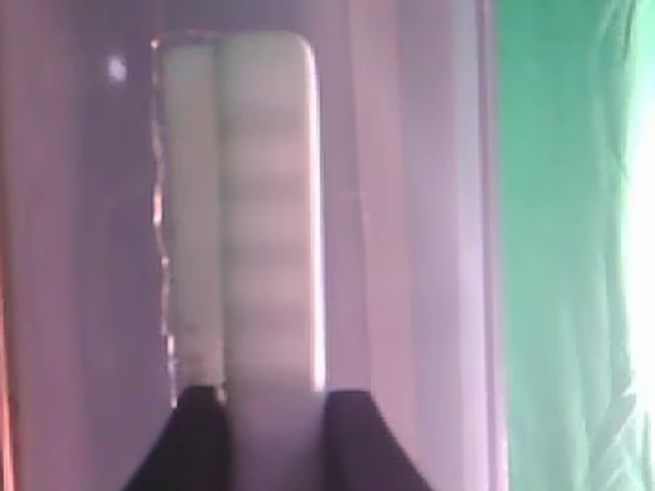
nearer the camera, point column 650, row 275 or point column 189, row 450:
Point column 189, row 450.
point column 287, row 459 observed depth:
106 millimeters.
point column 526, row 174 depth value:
482 millimeters.
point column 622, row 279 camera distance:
501 millimeters.
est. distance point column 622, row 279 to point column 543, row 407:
81 millimeters.
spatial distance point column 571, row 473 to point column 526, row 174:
169 millimeters.
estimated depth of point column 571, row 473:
526 millimeters.
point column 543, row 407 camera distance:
516 millimeters.
